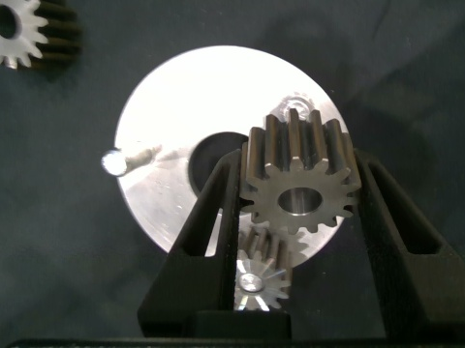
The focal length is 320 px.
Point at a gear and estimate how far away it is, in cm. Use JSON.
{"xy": [299, 174], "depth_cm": 9.8}
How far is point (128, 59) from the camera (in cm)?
17.2
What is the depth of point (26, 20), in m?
0.146
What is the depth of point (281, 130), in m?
0.113
